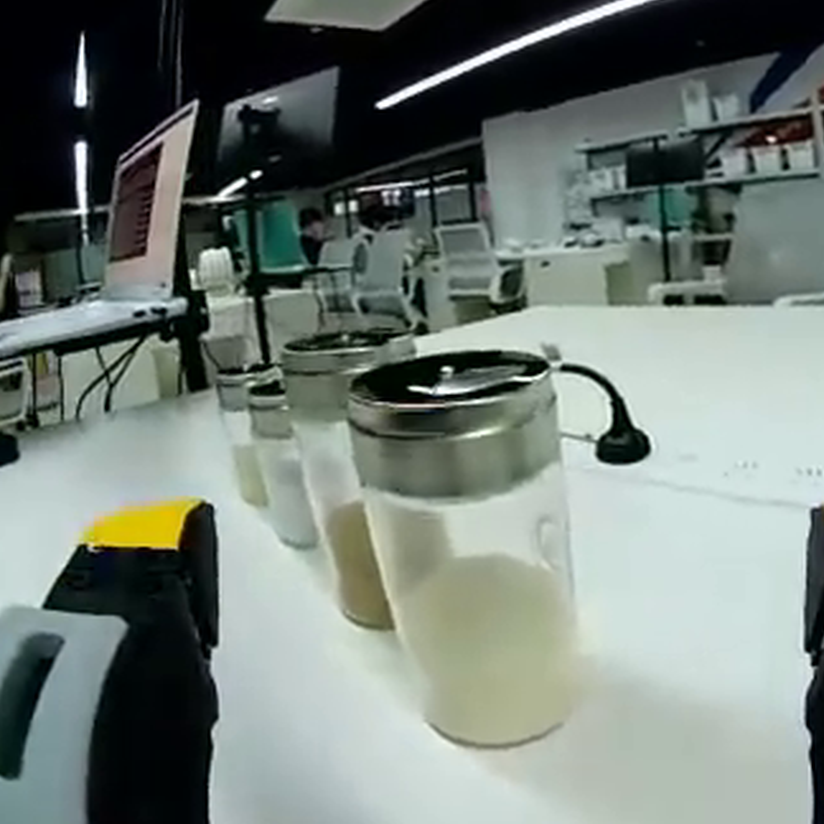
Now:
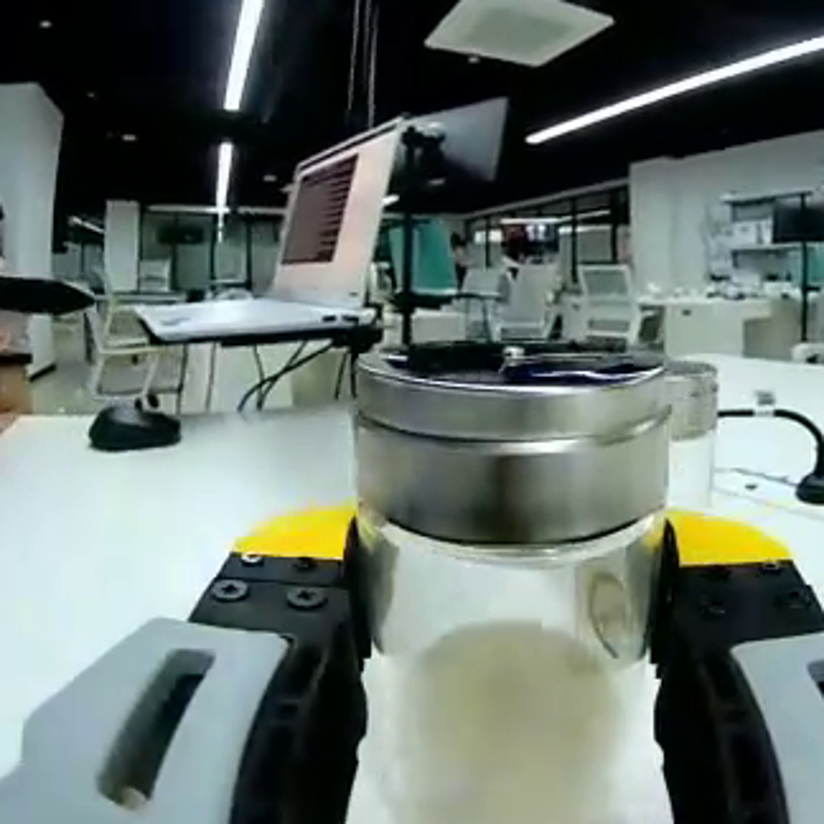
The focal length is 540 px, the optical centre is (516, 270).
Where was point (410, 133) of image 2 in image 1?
[246, 111]
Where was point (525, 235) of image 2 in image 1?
[380, 201]
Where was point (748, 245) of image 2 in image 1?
[606, 192]
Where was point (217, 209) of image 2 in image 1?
[79, 211]
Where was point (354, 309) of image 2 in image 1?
[164, 300]
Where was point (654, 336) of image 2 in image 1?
[516, 291]
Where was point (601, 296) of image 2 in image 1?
[459, 255]
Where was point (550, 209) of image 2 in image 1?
[407, 173]
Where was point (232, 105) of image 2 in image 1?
[85, 102]
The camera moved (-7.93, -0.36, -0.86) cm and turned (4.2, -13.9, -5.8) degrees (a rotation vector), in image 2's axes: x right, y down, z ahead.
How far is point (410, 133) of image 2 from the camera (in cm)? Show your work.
In image 1: (246, 111)
Lens distortion: too large to triangulate
Estimated depth ≈ 198.9 cm
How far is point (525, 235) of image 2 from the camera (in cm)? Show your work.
In image 1: (380, 201)
Lens distortion: small
Without the rotation = (380, 201) rotated by (-4.2, 13.9, 5.8) degrees = (519, 236)
Shift in x = 519 − 525 = -6 px, too small to triangulate
Estimated depth ≈ 510.4 cm
